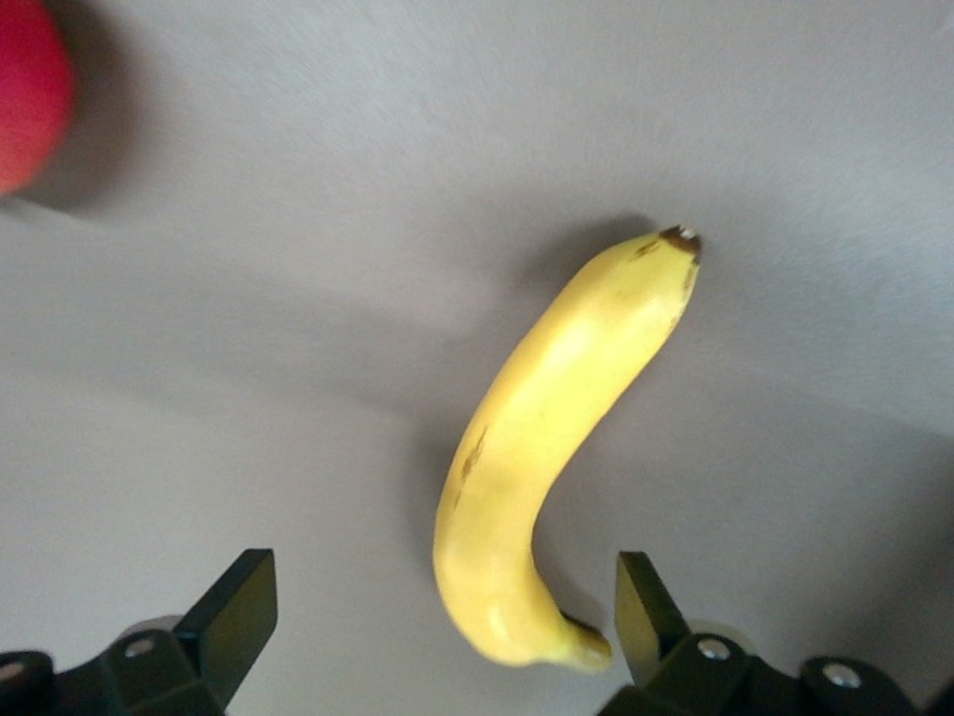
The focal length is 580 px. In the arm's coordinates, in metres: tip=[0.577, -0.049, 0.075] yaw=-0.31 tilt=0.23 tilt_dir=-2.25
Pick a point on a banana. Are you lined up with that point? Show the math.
Banana: at (620, 306)
Spot straight below the gripper: (462, 503)
Error right in the image ≈ 0.052 m
Error up in the image ≈ 0.071 m
Image right, in the arm's axes = (cos(yaw), sin(yaw)) = (cos(-0.31), sin(-0.31)) = (0.952, -0.305)
Image up, in the arm's axes = (-sin(yaw), cos(yaw)) = (0.305, 0.952)
Move = error right × image right + error up × image up = 0.052 × (0.952, -0.305) + 0.071 × (0.305, 0.952) = (0.071, 0.052) m
Target = tip + move = (0.577, -0.049) + (0.071, 0.052) = (0.648, 0.003) m
Distance to move = √(0.071² + 0.052²) = 0.088 m
Lined up (within 0.02 m)? 0.088 ≥ 0.02, so no
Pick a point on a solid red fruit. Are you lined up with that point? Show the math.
Solid red fruit: at (35, 63)
Spot straight below the gripper: (462, 503)
Error right in the image ≈ -0.122 m
Error up in the image ≈ 0.146 m
Image right, in the arm's axes = (cos(yaw), sin(yaw)) = (cos(-0.31), sin(-0.31)) = (0.952, -0.305)
Image up, in the arm's axes = (-sin(yaw), cos(yaw)) = (0.305, 0.952)
Move = error right × image right + error up × image up = -0.122 × (0.952, -0.305) + 0.146 × (0.305, 0.952) = (-0.072, 0.176) m
Target = tip + move = (0.577, -0.049) + (-0.072, 0.176) = (0.505, 0.127) m
Distance to move = √((-0.072)² + 0.176²) = 0.190 m
Lined up (within 0.02 m)? 0.190 ≥ 0.02, so no
